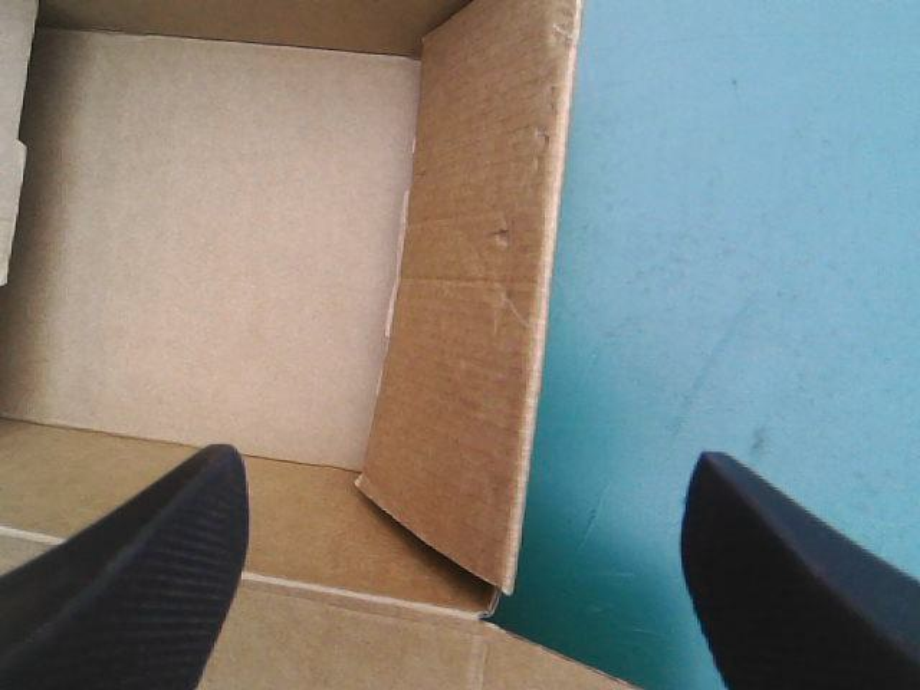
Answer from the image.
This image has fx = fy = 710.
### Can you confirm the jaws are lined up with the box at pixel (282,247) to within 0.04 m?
Nope.

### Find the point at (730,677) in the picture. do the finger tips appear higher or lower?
In the picture, the finger tips appear higher than the point at (730,677).

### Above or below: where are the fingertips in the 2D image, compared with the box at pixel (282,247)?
The fingertips appear below the box at pixel (282,247) in the 2D image.

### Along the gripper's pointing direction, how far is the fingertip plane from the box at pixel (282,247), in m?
About 0.19 m along the axis.

